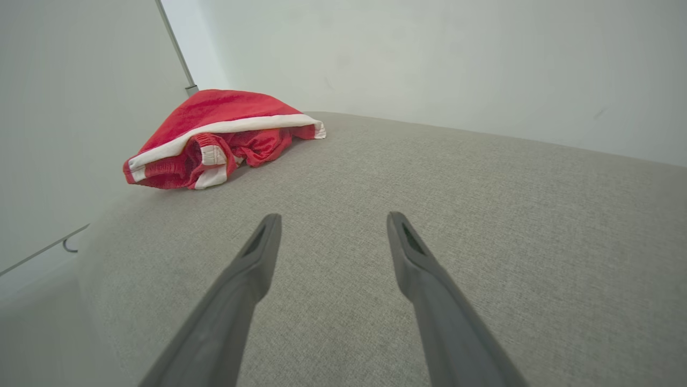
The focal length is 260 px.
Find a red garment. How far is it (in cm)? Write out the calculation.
Location: (229, 127)
Opposite edges: (125, 175), (285, 104)
Apparent span = √((285 - 125)² + (175 - 104)²) = 175 px
Real span ≈ 23.4 cm
Distance from the camera = focal length × real span / apparent span = 260 × 23.4 / 175 = 34.8 cm
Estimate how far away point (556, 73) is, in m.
0.409
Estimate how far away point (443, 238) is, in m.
0.210
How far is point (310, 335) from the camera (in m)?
0.178
